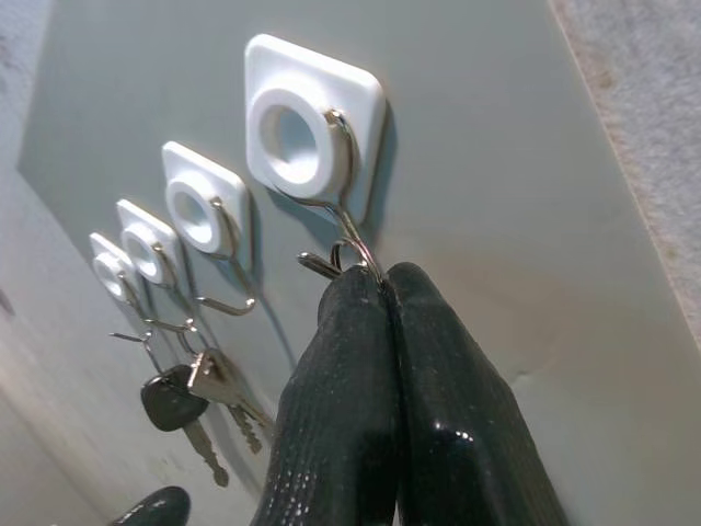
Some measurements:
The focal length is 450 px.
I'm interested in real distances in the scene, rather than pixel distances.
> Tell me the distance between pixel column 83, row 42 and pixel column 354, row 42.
Around 12.7 cm.
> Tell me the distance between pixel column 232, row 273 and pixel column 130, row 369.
Around 23.4 cm.
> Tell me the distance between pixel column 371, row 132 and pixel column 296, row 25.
Around 3.0 cm.
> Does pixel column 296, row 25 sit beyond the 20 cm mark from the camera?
no
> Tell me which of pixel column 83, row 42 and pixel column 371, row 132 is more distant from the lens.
Pixel column 83, row 42 sits farther back.
